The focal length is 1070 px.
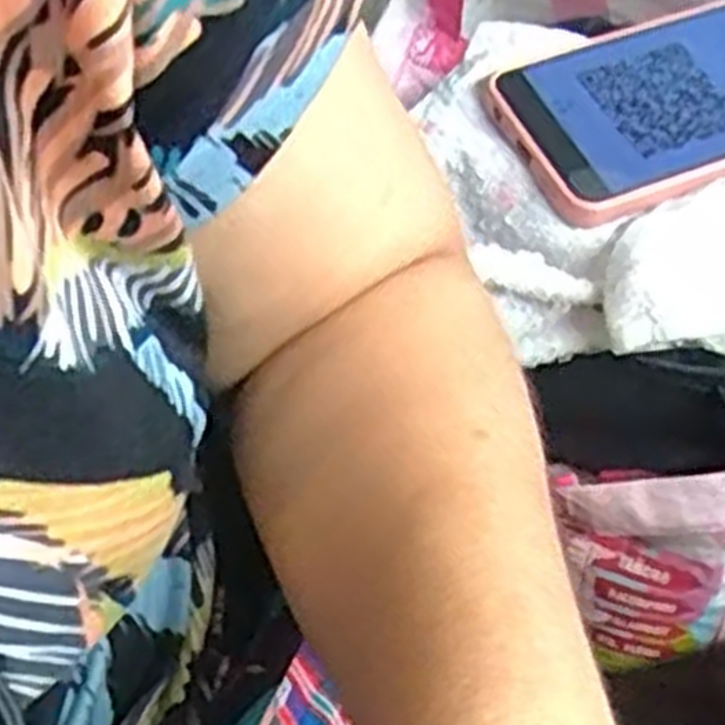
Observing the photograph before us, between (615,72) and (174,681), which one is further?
(615,72)

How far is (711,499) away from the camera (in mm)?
351

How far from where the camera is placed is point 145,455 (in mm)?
245

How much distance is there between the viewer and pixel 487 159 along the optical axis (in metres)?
0.418

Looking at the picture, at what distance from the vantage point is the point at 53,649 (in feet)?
0.796

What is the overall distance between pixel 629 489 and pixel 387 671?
0.183 m

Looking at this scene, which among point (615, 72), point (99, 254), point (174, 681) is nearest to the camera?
point (99, 254)

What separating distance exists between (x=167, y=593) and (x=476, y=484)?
0.113 m

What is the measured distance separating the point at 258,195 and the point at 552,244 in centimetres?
17.8

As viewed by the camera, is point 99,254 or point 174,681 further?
point 174,681

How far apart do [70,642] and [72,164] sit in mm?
106

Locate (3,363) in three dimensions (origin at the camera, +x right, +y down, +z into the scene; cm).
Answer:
(-6.5, 0.1, 20.3)

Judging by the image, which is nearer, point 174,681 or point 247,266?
point 247,266

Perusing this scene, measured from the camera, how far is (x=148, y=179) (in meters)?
0.221

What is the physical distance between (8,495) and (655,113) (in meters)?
0.294

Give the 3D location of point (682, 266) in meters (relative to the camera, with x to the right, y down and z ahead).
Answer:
(0.110, -0.032, 0.364)

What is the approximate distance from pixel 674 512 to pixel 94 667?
198 millimetres

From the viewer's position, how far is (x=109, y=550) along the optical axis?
24.0 centimetres

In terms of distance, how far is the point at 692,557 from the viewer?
372mm

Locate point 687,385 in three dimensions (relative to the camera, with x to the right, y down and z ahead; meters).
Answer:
(0.112, 0.008, 0.362)

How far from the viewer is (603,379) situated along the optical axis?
0.382 meters

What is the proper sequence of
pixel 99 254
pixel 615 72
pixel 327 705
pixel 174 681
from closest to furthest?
pixel 99 254 < pixel 174 681 < pixel 327 705 < pixel 615 72

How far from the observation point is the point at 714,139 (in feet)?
1.338
